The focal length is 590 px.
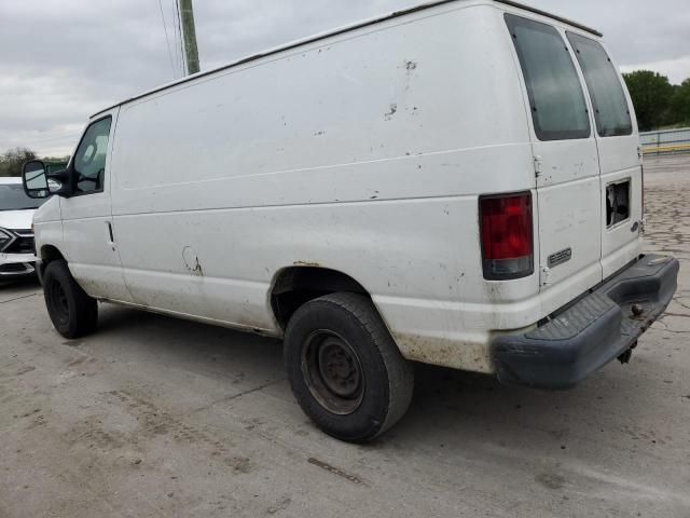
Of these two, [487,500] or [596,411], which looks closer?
[487,500]

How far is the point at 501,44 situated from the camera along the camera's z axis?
2586 mm

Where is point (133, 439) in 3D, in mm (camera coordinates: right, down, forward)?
(-1281, 1092, 3545)

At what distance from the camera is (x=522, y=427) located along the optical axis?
3342mm

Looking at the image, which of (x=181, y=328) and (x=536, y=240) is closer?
(x=536, y=240)

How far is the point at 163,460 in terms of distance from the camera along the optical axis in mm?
3271

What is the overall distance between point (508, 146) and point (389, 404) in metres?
1.41

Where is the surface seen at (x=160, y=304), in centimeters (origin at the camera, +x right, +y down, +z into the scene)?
(-145, 36, 459)

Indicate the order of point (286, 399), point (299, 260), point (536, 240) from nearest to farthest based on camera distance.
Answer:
point (536, 240) → point (299, 260) → point (286, 399)

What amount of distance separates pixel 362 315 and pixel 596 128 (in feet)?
5.38

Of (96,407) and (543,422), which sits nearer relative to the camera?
(543,422)

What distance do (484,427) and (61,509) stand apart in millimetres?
2272

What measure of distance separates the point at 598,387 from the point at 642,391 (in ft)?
0.81

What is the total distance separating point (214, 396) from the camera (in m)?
4.13

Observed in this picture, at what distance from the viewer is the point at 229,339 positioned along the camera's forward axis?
17.7 feet

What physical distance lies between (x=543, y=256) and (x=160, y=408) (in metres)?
2.73

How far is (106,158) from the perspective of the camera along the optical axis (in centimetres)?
472

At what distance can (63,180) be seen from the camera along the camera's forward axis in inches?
203

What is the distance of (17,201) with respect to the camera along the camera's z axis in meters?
10.2

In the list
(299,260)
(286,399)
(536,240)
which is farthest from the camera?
(286,399)

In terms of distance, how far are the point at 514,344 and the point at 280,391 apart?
204 centimetres

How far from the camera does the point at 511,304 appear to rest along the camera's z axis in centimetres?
258

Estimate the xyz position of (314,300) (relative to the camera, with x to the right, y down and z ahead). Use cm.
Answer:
(-17, 23, 328)
